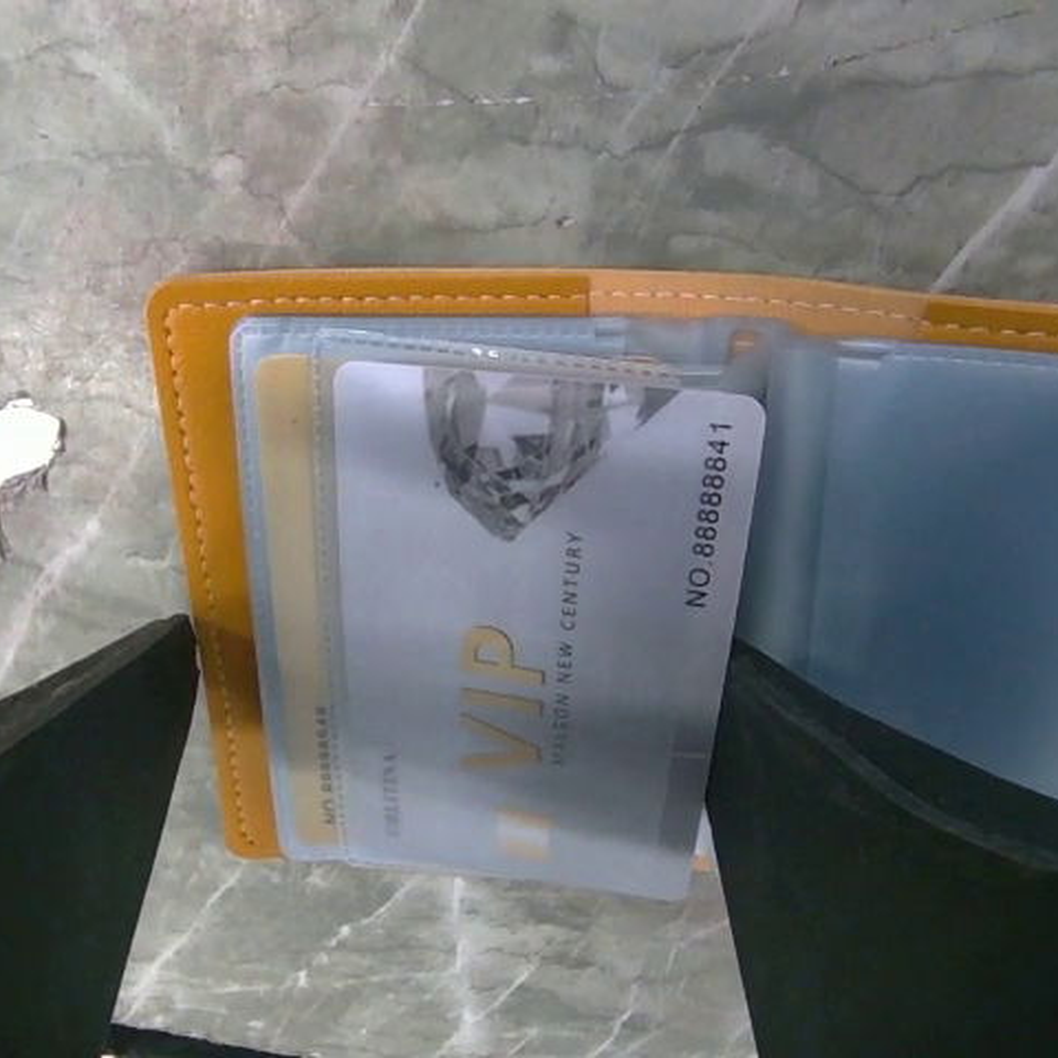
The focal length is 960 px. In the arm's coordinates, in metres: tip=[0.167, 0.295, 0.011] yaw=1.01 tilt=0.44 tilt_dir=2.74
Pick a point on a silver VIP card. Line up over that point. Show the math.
Silver VIP card: at (534, 618)
Spot straight below the gripper: (434, 644)
Offset right in the image ≈ 0.016 m
Offset up in the image ≈ 0.015 m
Image right, in the arm's axes = (cos(yaw), sin(yaw)) = (cos(1.01), sin(1.01)) = (0.532, 0.847)
Image up, in the arm's axes = (-sin(yaw), cos(yaw)) = (-0.847, 0.532)
Move = offset right · image right + offset up · image up = 0.016 · (0.532, 0.847) + 0.015 · (-0.847, 0.532) = (-0.004, 0.022) m
Target = tip + move = (0.167, 0.295) + (-0.004, 0.022) = (0.163, 0.317) m
Length of the move = √((-0.004)² + 0.022²) = 0.022 m
Lined up before moving (within 0.02 m)? 0.022 ≥ 0.02, so no
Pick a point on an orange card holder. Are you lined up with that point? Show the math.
Orange card holder: at (203, 508)
Spot straight below the gripper: (434, 644)
Offset right in the image ≈ -0.032 m
Offset up in the image ≈ 0.025 m
Image right, in the arm's axes = (cos(yaw), sin(yaw)) = (cos(1.01), sin(1.01)) = (0.532, 0.847)
Image up, in the arm's axes = (-sin(yaw), cos(yaw)) = (-0.847, 0.532)
Move = offset right · image right + offset up · image up = -0.032 · (0.532, 0.847) + 0.025 · (-0.847, 0.532) = (-0.038, -0.014) m
Target = tip + move = (0.167, 0.295) + (-0.038, -0.014) = (0.129, 0.281) m
Length of the move = √((-0.038)² + (-0.014)²) = 0.040 m
Lined up (within 0.02 m)? 0.040 ≥ 0.02, so no
